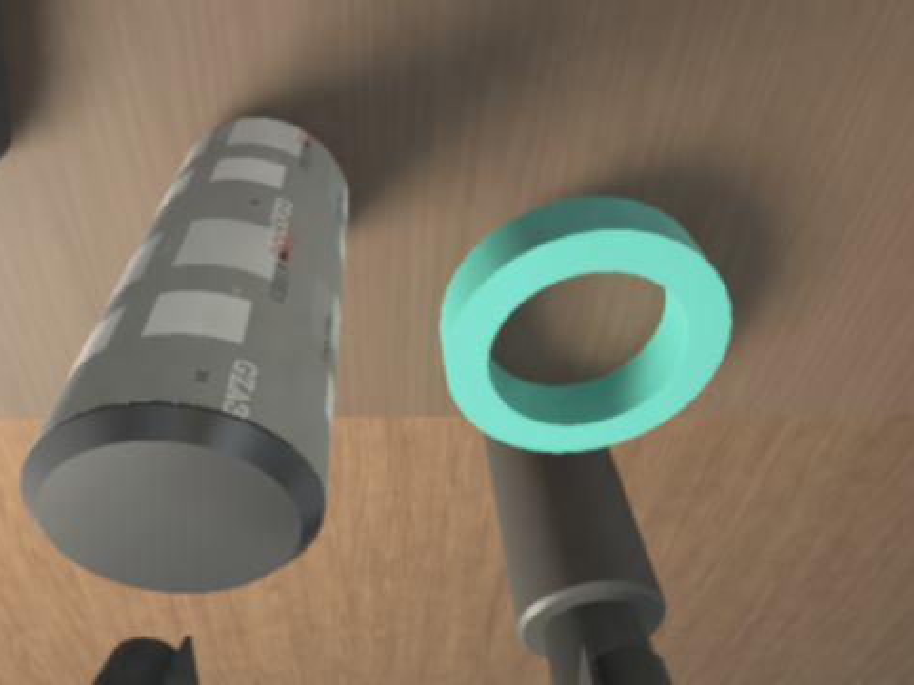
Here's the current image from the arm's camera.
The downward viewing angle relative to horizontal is 51 deg.
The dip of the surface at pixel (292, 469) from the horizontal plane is 46 deg.
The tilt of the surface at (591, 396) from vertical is 0 deg.
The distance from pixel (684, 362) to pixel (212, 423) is 19.7 centimetres.
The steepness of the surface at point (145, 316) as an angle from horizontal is 90 deg.
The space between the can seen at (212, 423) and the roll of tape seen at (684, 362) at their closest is 4.6 centimetres.
